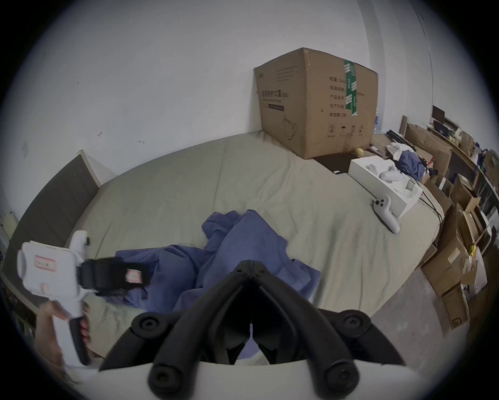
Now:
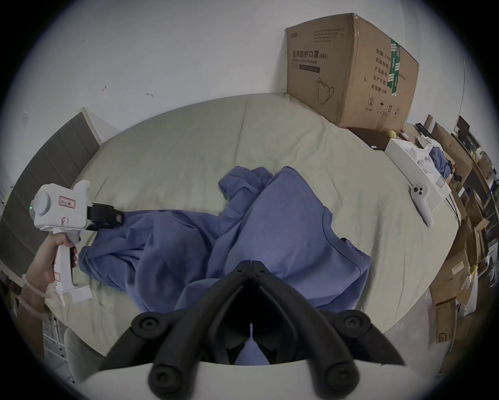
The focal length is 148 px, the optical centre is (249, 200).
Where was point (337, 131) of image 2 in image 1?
[302, 164]
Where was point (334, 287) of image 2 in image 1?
hidden
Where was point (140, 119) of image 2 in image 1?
[134, 164]
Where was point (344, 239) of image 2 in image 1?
[293, 260]
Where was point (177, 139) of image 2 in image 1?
[168, 187]
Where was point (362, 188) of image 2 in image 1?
[318, 214]
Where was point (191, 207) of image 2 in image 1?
[183, 244]
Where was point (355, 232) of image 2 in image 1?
[308, 252]
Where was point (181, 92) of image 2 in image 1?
[168, 139]
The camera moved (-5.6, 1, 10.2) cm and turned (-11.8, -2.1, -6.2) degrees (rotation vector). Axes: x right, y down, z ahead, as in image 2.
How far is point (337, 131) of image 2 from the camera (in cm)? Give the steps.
In image 1: (302, 164)
Lens distortion: too large to triangulate
Depth by eye: about 44.8 cm
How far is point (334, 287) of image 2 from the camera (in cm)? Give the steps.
In image 1: hidden, so can't triangulate
Depth by eye: about 14.5 cm
